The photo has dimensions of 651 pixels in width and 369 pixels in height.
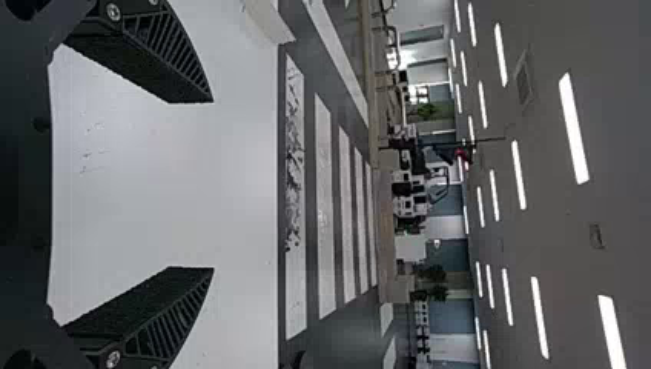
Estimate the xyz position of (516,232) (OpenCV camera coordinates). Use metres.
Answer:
(3.629, 0.974, 6.476)

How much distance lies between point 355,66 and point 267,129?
5.606m

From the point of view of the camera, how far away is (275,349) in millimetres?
597

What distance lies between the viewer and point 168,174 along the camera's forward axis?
38.9 cm

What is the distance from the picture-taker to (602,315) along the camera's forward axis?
335.1 cm

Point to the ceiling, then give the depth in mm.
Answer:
[538,231], 5187 mm

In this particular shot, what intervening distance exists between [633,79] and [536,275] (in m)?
3.797

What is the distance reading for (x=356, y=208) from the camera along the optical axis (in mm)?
5054

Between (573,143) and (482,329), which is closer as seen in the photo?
(573,143)

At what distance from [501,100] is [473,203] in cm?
565.1

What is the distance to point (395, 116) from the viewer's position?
10654mm

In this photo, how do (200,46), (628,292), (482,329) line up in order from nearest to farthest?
(200,46) < (628,292) < (482,329)

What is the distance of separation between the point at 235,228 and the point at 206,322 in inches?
5.51

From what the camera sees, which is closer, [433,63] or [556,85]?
[556,85]

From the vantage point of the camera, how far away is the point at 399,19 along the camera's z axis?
12674 millimetres

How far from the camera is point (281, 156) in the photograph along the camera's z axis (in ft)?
8.333

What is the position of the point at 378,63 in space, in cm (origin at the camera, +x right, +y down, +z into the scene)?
(112.2, -280.3, 783.0)

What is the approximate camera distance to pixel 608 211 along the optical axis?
3146 mm
